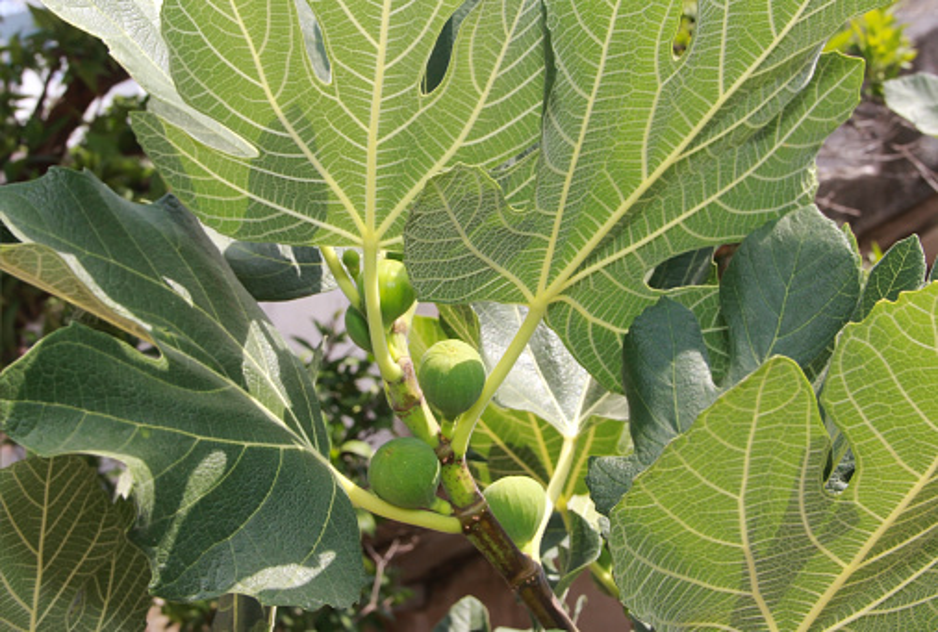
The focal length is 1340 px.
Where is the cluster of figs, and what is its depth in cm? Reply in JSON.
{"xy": [447, 399], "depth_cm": 56.9}
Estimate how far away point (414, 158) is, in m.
0.568
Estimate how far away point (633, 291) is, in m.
0.594
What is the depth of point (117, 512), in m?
0.647
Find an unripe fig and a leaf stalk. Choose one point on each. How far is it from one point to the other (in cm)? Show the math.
Unripe fig: pixel (451, 377), depth ≈ 56.7 cm
Leaf stalk: pixel (497, 379), depth ≈ 59.3 cm
Gap in the image plane ≈ 2.0 cm
Depth gap = 59.3 − 56.7 = 2.6 cm
Distance = √(gap in the image plane² + depth gap²) = √(2.0² + 2.6²) = 3.3 cm
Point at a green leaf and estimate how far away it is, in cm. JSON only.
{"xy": [762, 323], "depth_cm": 56.5}
